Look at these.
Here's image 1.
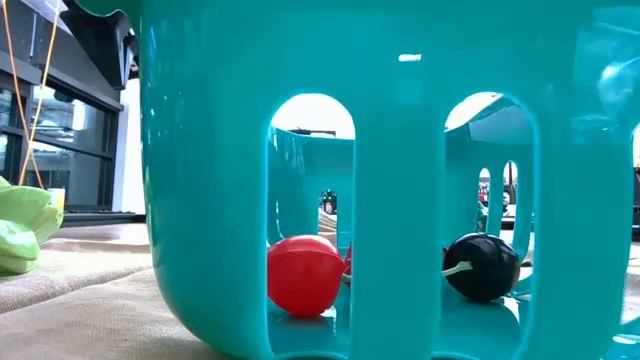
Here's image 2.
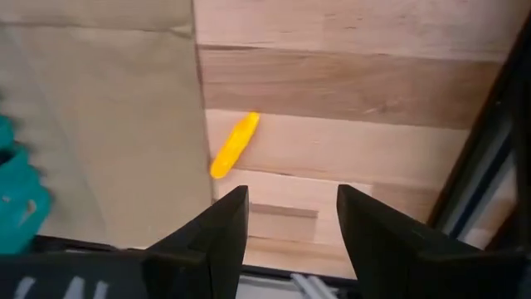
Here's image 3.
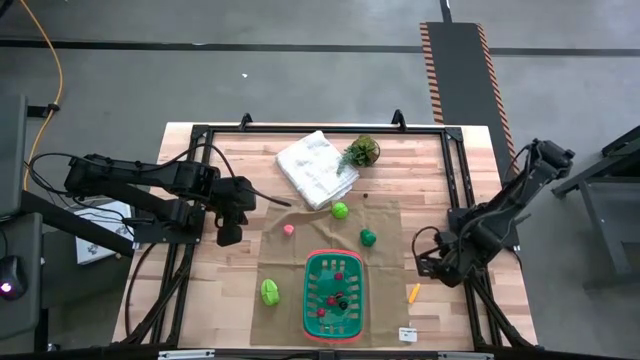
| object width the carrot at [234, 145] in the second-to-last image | 1.6 cm |
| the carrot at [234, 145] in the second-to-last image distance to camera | 19.7 cm |
